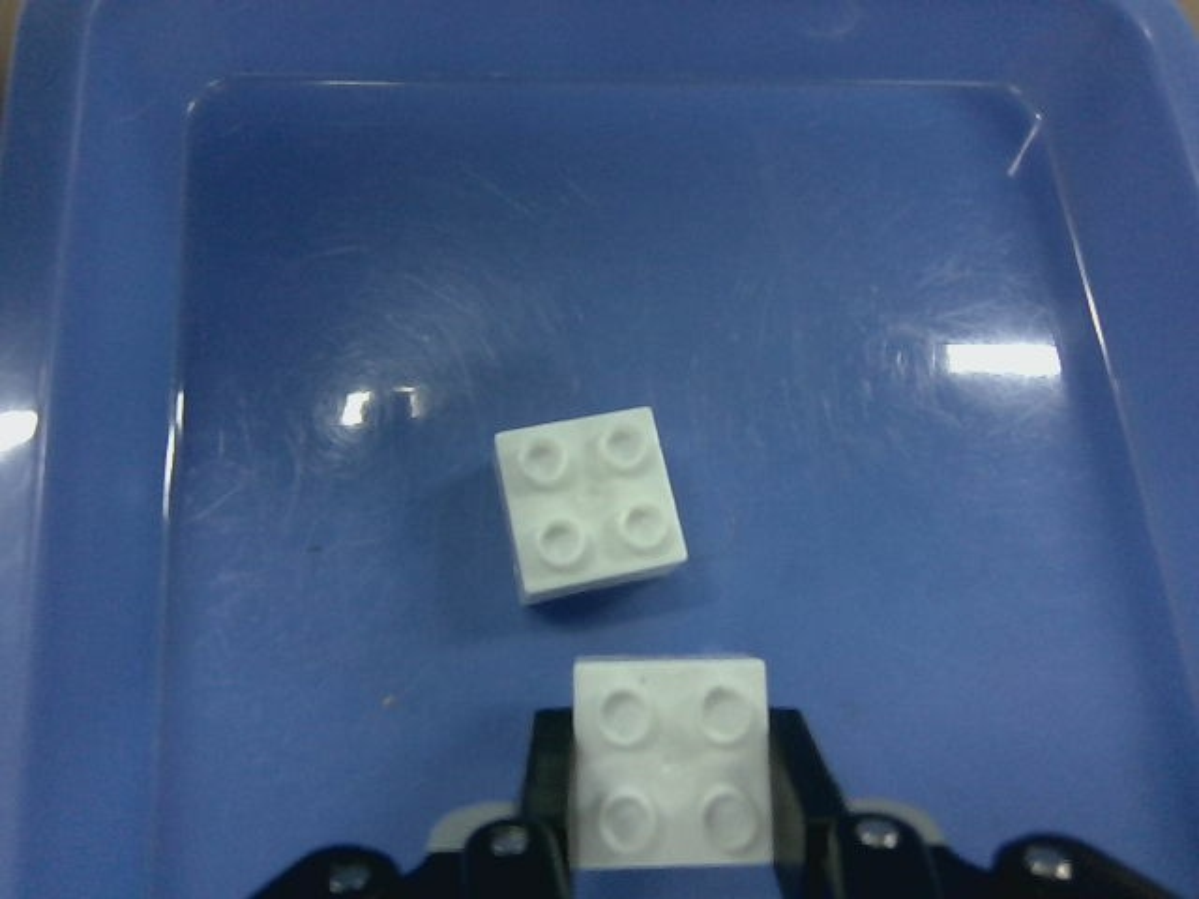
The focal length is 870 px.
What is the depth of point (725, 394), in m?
0.20
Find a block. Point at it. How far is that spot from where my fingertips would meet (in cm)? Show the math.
Where the fingertips would meet: at (667, 763), depth ≈ 16.0 cm
Block: at (585, 482), depth ≈ 16.9 cm
Ahead = object depth - fingertip depth = 16.9 - 16.0 = 0.9 cm
Right of the fingertips ≈ -1.5 cm
Down from the fingertips ≈ -5.1 cm
Distance = sqrt(ahead^2 + right^2 + down^2) = sqrt(0.9^2 + (-1.5)^2 + (-5.1)^2) = 5.4 cm
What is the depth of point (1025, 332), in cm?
21.4
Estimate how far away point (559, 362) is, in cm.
19.7
